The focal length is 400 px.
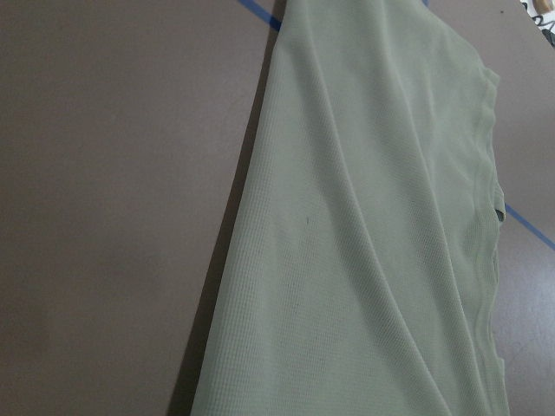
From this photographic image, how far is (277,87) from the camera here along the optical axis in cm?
28.9

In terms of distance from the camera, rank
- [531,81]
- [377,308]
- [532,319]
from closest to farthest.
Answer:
[377,308] < [532,319] < [531,81]

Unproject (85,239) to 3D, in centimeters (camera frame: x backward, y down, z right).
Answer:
(-20.1, 1.5, -9.6)

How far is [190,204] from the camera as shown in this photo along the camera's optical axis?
0.239 meters

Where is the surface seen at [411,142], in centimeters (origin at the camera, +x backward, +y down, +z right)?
(-37.4, -6.3, 12.4)

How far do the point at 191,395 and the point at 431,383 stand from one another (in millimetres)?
219

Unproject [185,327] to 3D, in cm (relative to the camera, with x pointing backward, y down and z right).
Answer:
(-22.4, 6.5, -5.2)

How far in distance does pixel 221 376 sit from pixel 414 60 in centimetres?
36.1

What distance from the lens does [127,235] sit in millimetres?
214

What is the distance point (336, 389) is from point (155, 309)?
5.77 inches

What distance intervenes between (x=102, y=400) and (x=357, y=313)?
185 mm

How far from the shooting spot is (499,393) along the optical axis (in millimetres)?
401

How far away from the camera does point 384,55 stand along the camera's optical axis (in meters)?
0.384

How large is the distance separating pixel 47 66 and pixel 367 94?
0.249 metres

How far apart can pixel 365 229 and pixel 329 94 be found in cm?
11.2

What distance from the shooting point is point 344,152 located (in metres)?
0.330

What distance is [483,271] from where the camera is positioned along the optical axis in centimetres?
42.9

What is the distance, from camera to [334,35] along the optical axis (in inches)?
13.56

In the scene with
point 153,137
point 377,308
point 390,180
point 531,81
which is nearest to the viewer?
point 153,137

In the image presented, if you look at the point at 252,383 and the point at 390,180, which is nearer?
the point at 252,383

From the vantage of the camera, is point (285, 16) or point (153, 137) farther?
point (285, 16)

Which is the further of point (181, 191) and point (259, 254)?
point (259, 254)

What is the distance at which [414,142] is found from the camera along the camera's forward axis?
375 millimetres
